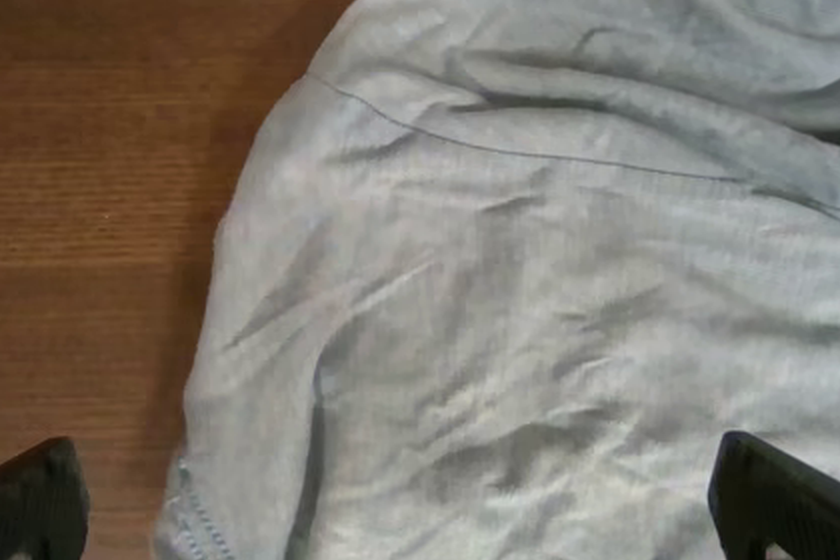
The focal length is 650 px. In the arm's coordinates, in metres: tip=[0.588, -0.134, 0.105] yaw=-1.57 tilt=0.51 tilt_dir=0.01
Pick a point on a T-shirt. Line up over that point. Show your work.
T-shirt: at (635, 219)
Spot straight below the gripper: (401, 370)
Gap right in the image ≈ 0.072 m
Gap up in the image ≈ 0.048 m
Image right, in the arm's axes = (cos(yaw), sin(yaw)) = (cos(-1.57), sin(-1.57)) = (0.001, -1.000)
Image up, in the arm's axes = (-sin(yaw), cos(yaw)) = (1.000, 0.001)
Move = gap right · image right + gap up · image up = 0.072 · (0.001, -1.000) + 0.048 · (1.000, 0.001) = (0.048, -0.072) m
New position = tip + move = (0.588, -0.134) + (0.048, -0.072) = (0.636, -0.206) m
Distance to move = √(0.048² + (-0.072)²) = 0.087 m
Already lined up (within 0.02 m)? 0.087 ≥ 0.02, so no
